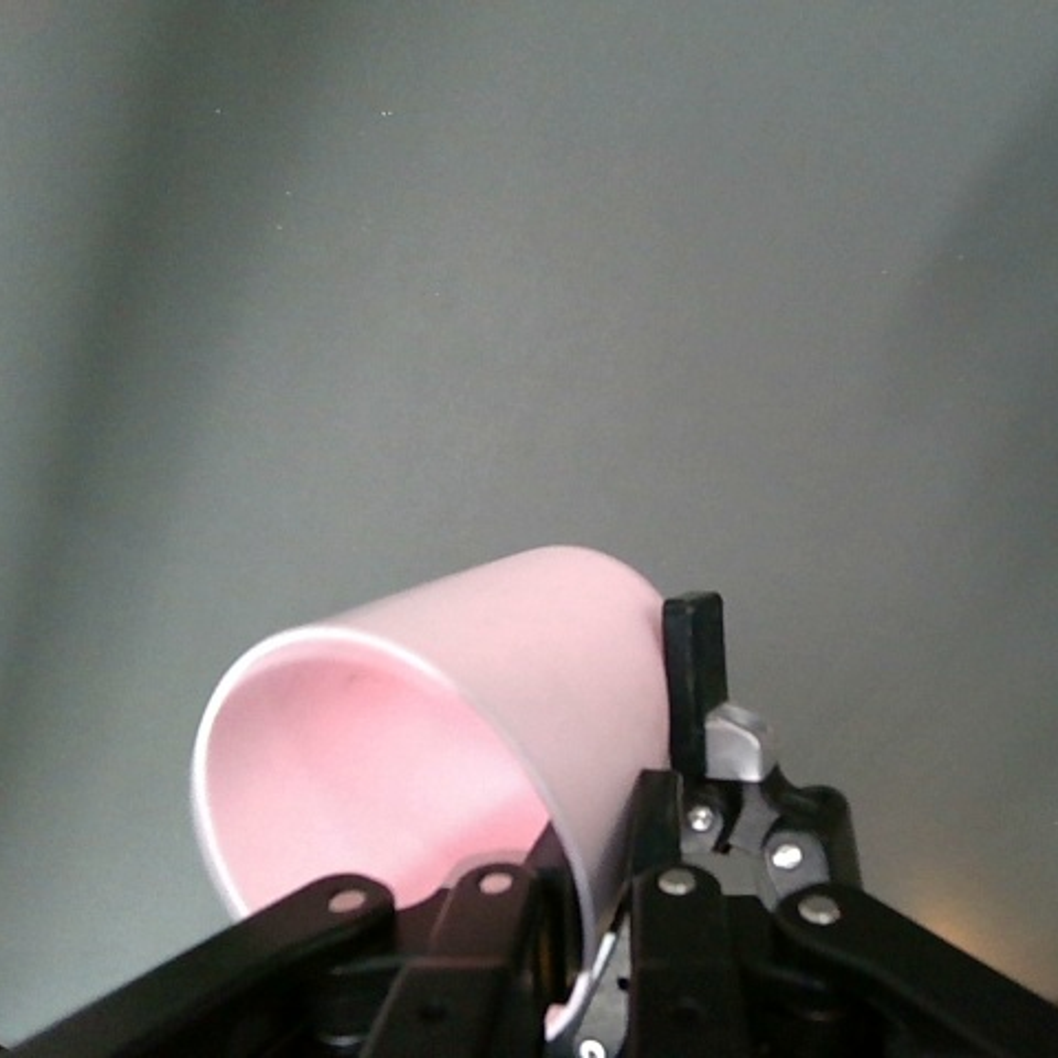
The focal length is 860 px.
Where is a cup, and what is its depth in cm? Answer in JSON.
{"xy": [400, 739], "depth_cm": 17.8}
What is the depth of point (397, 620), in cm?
14.3
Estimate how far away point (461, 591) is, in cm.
15.8
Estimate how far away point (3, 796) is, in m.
0.77
